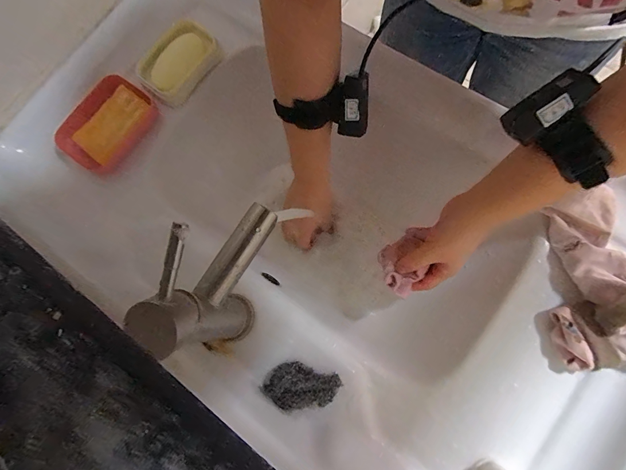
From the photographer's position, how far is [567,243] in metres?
0.378

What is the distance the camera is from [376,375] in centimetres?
40.1

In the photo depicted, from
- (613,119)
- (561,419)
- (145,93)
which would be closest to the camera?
(613,119)

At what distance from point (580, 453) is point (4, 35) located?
0.777m

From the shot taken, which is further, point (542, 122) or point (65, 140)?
point (65, 140)

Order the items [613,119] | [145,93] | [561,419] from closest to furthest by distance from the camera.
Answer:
[613,119], [561,419], [145,93]

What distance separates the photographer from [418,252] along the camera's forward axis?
393 millimetres

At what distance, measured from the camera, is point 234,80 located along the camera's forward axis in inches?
19.69

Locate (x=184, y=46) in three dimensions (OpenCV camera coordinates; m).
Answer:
(-0.183, -0.268, 0.485)

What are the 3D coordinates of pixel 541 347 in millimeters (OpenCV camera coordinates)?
(250, 123, 373)

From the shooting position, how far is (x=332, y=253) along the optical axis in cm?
54.1

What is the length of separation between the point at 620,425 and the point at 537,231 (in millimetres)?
207

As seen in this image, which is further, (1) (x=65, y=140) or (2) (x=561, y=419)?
(1) (x=65, y=140)

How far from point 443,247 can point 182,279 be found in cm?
35.8

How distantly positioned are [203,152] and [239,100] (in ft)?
0.317

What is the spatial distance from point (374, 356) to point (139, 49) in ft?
1.870

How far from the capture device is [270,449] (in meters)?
0.341

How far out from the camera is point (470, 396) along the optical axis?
1.247 feet

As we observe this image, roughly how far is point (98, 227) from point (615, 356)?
0.607m

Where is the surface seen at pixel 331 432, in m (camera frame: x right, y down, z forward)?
(0.020, 0.208, 0.358)

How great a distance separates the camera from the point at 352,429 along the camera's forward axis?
0.361m

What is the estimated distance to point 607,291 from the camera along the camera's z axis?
34.2 centimetres

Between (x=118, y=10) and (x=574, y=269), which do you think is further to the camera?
(x=118, y=10)
